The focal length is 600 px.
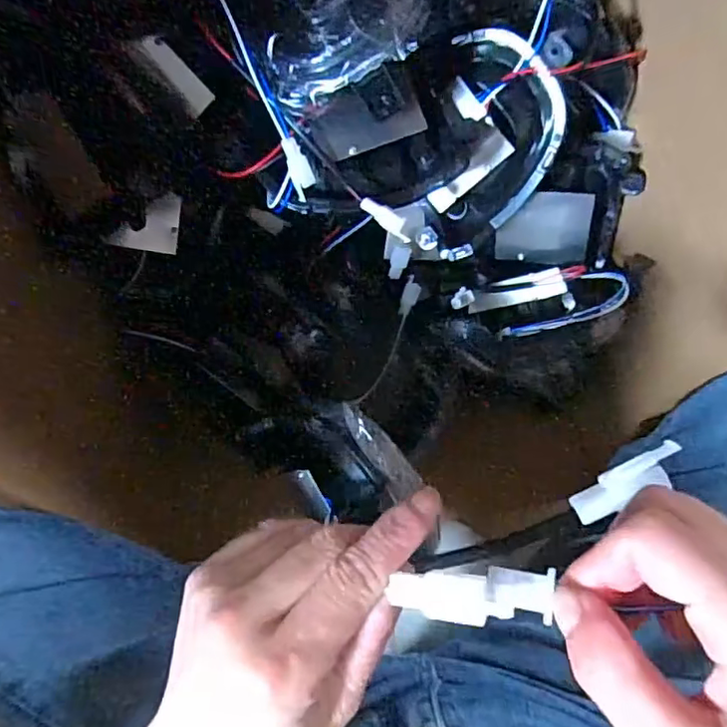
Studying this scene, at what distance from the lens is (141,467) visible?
457 millimetres

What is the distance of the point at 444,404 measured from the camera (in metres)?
0.505

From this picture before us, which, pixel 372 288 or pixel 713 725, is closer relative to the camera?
pixel 713 725

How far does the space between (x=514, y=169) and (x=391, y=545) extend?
1.147 ft

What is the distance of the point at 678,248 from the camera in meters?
0.399

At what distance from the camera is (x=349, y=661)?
0.193 meters

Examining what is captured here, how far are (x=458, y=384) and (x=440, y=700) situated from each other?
245 millimetres

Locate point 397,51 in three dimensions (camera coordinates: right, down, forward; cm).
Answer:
(1.9, -17.3, 33.2)

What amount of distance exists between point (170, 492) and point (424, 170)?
0.303m

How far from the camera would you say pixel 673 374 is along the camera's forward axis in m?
0.402

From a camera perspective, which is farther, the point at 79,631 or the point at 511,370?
the point at 511,370

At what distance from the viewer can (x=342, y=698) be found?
19.3 cm

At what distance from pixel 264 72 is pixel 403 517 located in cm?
28.4

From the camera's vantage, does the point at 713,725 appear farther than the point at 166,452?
No

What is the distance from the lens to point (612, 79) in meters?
0.435

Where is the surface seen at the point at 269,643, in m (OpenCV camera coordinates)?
(-0.028, 0.083, 0.178)

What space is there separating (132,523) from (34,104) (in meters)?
0.295

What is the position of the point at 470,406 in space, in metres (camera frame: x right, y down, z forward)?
(0.090, 0.036, 0.502)

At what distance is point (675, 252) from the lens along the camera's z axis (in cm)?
40.3

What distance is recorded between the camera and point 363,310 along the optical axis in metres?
0.512

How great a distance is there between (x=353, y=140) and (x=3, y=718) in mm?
405

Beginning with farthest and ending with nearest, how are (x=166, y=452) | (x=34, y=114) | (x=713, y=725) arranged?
(x=166, y=452), (x=34, y=114), (x=713, y=725)

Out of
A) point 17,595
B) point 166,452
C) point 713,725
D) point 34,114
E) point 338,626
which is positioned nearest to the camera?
point 713,725
